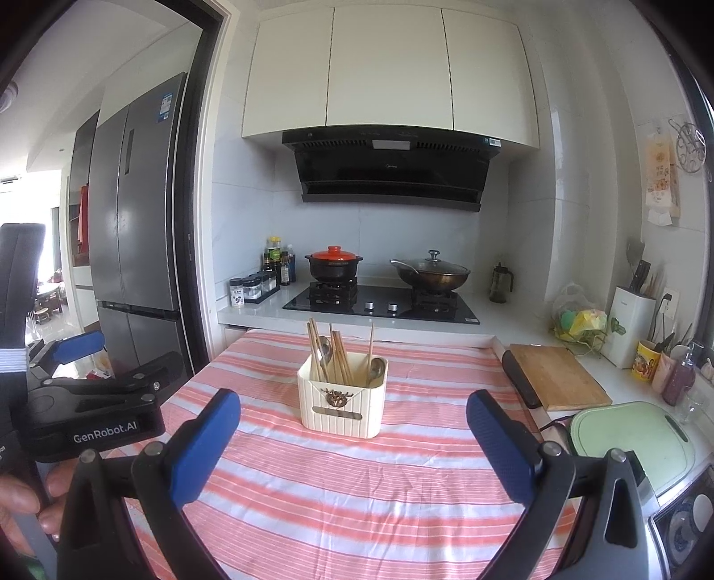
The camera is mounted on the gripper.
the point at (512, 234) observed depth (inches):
45.4
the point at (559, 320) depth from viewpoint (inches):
30.6
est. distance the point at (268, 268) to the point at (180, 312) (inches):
20.0
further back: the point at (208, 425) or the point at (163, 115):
point at (163, 115)
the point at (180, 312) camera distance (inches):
37.2
